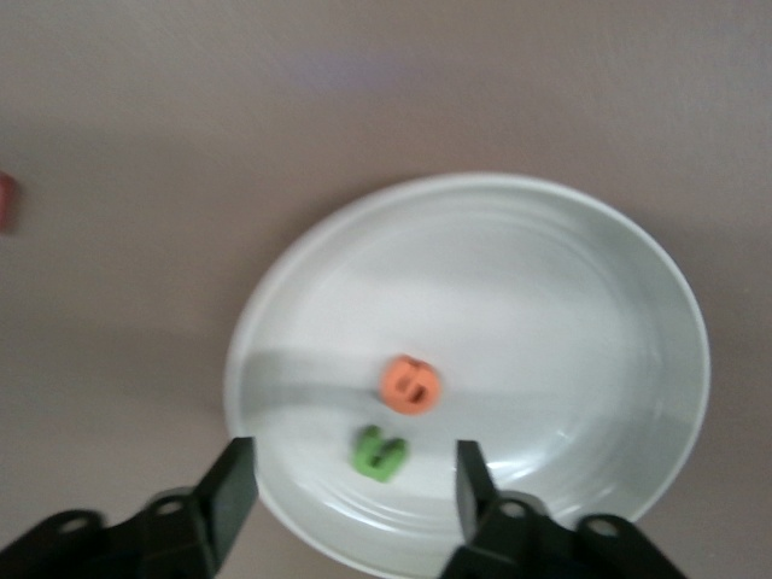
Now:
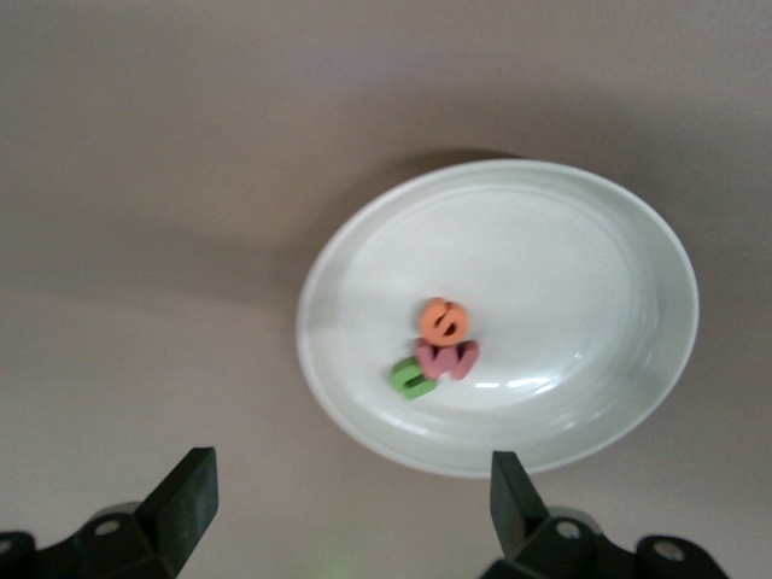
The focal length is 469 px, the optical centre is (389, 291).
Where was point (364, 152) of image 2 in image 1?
[312, 181]
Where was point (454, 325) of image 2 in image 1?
[421, 389]
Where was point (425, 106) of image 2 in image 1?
[381, 128]
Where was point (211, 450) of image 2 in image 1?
on the gripper
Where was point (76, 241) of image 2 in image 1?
out of view
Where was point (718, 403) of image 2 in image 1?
[733, 481]
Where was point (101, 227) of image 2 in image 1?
out of view
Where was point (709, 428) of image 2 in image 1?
[727, 514]
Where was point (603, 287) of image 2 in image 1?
[593, 340]
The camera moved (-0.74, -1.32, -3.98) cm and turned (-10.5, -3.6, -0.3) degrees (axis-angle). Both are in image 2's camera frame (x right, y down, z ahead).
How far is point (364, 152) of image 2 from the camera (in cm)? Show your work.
Same point in image 1: (312, 181)
Lens distortion: small
With the camera's turn undone = (312, 181) rotated by (10.5, 3.6, 0.3) degrees = (339, 86)
Disparity in y = 86 − 152 = -66 px
Pixels from centre = 86 − 291 = -205 px
Depth = (focal length × move down − pixels from centre × move ahead) / disparity = (469 × (-1.32) − (-205) × (-3.98)) / (-66) = (-619.08 − 815.9) / (-66) = -1434.98 / (-66) = 21.7 cm
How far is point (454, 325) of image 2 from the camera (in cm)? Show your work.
Same point in image 1: (421, 389)
Lens distortion: small
With the camera's turn undone = (421, 389) rotated by (10.5, 3.6, 0.3) degrees = (450, 302)
Disparity in y = 302 − 325 = -23 px
Pixels from centre = 302 − 291 = 11 px
Depth = (focal length × move down − pixels from centre × move ahead) / disparity = (469 × (-1.32) − 11 × (-3.98)) / (-23) = (-619.08 − (-43.78)) / (-23) = -575.3 / (-23) = 25.0 cm
